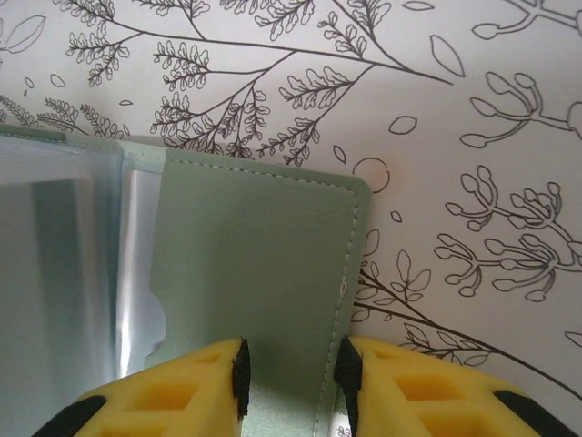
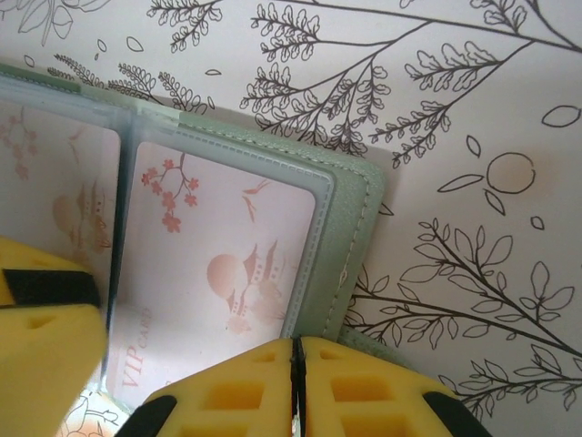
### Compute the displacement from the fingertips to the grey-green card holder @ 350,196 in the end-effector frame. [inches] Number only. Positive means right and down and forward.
(0.5, -1.6, 0.4)

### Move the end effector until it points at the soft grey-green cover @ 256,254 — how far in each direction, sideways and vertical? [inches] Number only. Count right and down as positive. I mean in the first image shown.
(-0.4, -0.9)

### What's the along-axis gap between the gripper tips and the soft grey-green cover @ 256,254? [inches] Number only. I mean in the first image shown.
0.5

